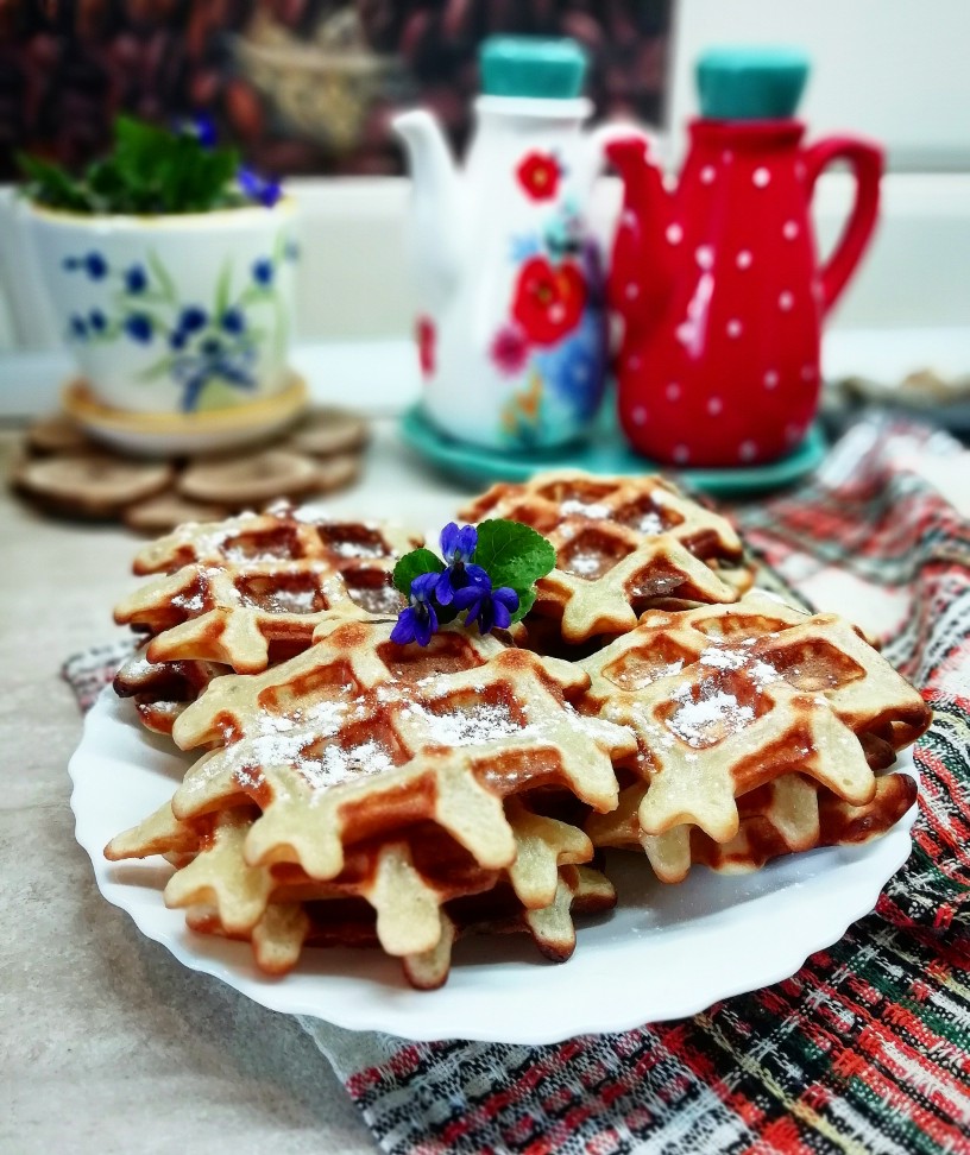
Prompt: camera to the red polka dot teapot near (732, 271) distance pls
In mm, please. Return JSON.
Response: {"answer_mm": 736}

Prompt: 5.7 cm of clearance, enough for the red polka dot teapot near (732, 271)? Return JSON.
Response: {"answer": false}

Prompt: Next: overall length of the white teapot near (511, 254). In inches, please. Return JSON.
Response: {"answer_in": 7}

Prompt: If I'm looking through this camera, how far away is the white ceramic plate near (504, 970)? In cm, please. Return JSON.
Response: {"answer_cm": 48}

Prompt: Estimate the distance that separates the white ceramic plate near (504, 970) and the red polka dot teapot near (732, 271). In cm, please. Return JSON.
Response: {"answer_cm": 36}

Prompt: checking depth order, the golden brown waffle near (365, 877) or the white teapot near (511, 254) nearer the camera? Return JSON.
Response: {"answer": "golden brown waffle"}

